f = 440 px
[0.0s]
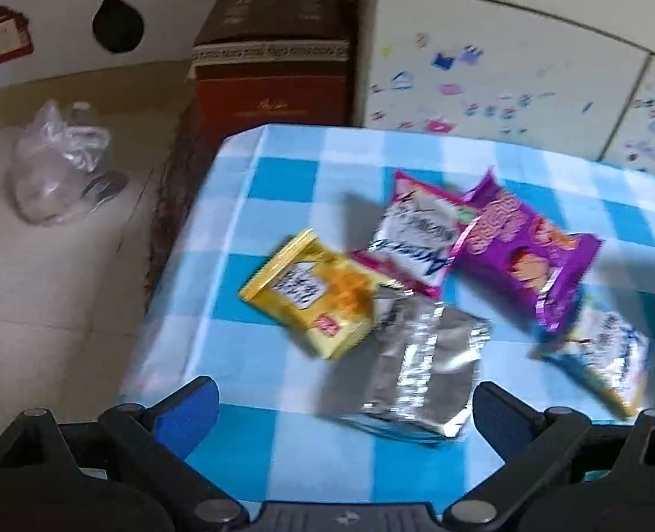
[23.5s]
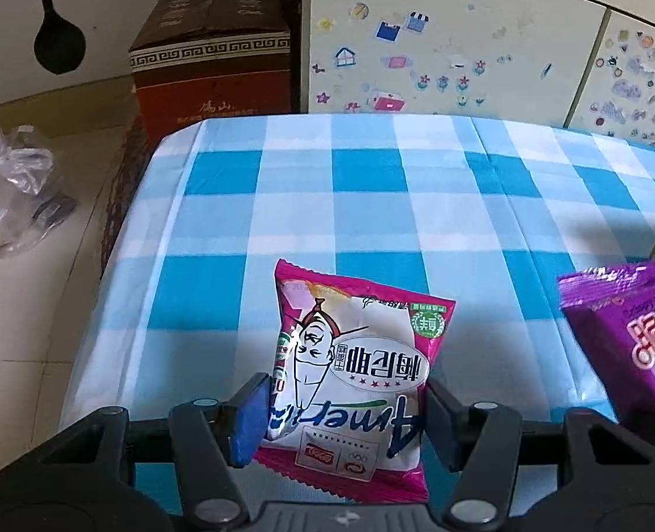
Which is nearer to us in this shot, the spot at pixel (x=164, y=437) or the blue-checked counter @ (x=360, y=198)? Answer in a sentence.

Between the spot at pixel (x=164, y=437) and the blue-checked counter @ (x=360, y=198), the one closer to the camera is the spot at pixel (x=164, y=437).

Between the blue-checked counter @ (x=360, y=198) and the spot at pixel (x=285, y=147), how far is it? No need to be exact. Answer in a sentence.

A straight line from the spot at pixel (x=285, y=147) to the blue-checked counter @ (x=360, y=198) would be 8 cm long.

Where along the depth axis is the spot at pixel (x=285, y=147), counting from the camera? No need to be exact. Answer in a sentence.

The distance between the lens and the spot at pixel (x=285, y=147) is 34 cm.

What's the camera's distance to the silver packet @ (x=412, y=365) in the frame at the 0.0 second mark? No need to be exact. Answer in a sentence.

The distance between the lens and the silver packet @ (x=412, y=365) in the frame at the 0.0 second mark is 23 cm.

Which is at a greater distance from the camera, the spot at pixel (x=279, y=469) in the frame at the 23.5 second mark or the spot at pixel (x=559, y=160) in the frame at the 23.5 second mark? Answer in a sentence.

Of the two, the spot at pixel (x=279, y=469) in the frame at the 23.5 second mark and the spot at pixel (x=559, y=160) in the frame at the 23.5 second mark, the farther is the spot at pixel (x=559, y=160) in the frame at the 23.5 second mark.

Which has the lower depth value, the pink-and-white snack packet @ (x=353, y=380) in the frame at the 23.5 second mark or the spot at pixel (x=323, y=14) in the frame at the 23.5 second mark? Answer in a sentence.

Measured from the camera, the closer of the pink-and-white snack packet @ (x=353, y=380) in the frame at the 23.5 second mark and the spot at pixel (x=323, y=14) in the frame at the 23.5 second mark is the pink-and-white snack packet @ (x=353, y=380) in the frame at the 23.5 second mark.

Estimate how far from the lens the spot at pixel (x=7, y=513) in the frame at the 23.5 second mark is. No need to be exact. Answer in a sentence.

The camera sees the spot at pixel (x=7, y=513) in the frame at the 23.5 second mark at a depth of 5 cm.

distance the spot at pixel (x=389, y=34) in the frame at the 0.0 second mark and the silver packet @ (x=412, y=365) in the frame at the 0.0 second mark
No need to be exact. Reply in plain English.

Straight-line distance, the spot at pixel (x=389, y=34) in the frame at the 0.0 second mark to the silver packet @ (x=412, y=365) in the frame at the 0.0 second mark: 27 cm.

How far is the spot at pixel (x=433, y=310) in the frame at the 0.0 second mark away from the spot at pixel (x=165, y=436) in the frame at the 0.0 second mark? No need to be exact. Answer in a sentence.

From the spot at pixel (x=433, y=310) in the frame at the 0.0 second mark to the spot at pixel (x=165, y=436) in the frame at the 0.0 second mark it is 18 cm.

